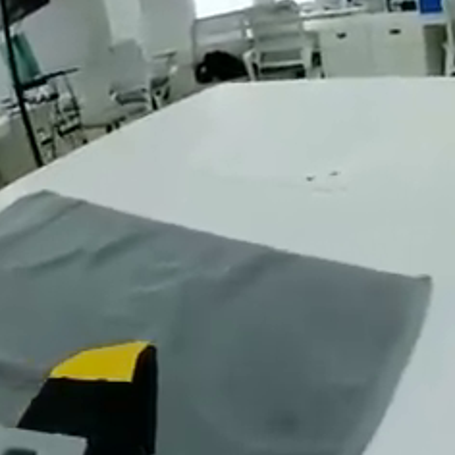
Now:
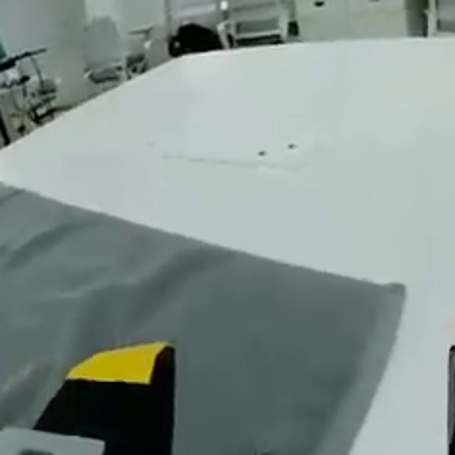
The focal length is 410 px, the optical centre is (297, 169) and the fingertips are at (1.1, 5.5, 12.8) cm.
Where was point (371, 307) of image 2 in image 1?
[402, 296]
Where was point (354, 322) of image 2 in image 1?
[387, 309]
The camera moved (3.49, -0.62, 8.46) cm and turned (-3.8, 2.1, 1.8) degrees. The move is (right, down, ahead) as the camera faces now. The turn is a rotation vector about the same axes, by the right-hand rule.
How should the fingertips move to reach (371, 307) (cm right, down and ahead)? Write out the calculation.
Match in image 1: (402, 296)
Lens distortion: large, but it has little effect on this depth
Without the rotation = (402, 296) rotated by (3.8, -2.1, -1.8) degrees = (388, 263)
Shift in y = 263 - 307 = -44 px
Pixels from centre = 263 - 169 = 94 px
Depth = (focal length * move down - pixels from centre * move ahead) / shift = (410 * (-0.62) - 94 * 8.46) / (-44) = (-254.2 - 795.24) / (-44) = -1049.44 / (-44) = 23.9 cm
Right of the camera ~ 4.5 cm
Down from the camera ~ 8.5 cm
From the fingertips = (right, down, depth) - fingertips = (4.5, 8.5, 23.9) - (1.1, 5.5, 12.8) = (3.4, 3.0, 11.1) cm
Would the fingertips close on that exact spot? no
